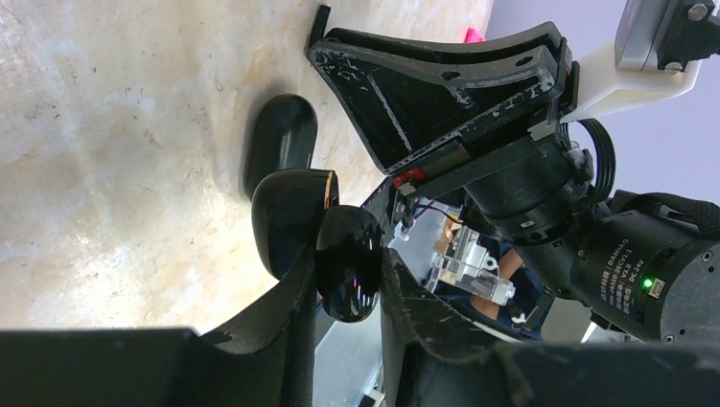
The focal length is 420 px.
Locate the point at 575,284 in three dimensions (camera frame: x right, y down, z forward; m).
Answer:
(0.111, 0.042, 0.215)

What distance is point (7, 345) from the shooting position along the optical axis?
0.106ft

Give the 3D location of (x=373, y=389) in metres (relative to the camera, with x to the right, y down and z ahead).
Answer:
(0.027, 0.387, 0.859)

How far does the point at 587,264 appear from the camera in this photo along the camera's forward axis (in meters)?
0.20

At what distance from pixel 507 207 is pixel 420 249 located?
0.57 m

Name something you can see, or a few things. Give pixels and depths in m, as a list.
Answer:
- charging case (350, 253): 0.126 m

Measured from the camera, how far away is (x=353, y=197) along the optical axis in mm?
382

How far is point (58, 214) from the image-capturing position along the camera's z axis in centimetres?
13.4

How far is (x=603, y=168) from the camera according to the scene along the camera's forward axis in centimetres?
22.0

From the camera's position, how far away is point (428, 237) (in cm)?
82.4

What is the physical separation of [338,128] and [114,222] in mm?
178

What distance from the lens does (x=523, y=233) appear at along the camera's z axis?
0.23 m

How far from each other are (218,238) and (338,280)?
4.44 inches

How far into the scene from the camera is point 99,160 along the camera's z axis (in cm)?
14.0

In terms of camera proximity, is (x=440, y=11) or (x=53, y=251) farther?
(x=440, y=11)

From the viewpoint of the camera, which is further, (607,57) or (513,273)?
(513,273)

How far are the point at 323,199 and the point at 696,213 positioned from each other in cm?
21.2

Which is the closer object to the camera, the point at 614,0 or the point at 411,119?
the point at 411,119
